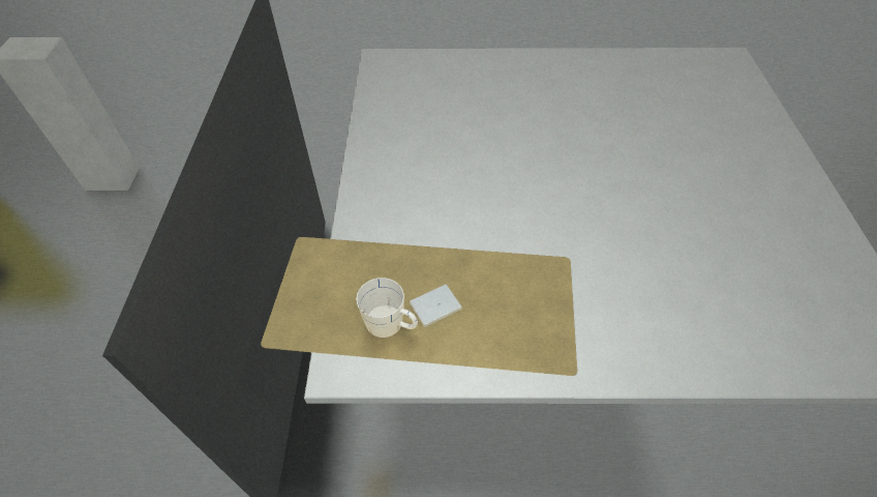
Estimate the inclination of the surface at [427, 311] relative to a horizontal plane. 0 deg.
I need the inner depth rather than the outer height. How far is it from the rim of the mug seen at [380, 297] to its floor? 8.8 cm.
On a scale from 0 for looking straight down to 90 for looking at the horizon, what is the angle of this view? 39 deg.
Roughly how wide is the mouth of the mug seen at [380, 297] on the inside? 8.9 cm.
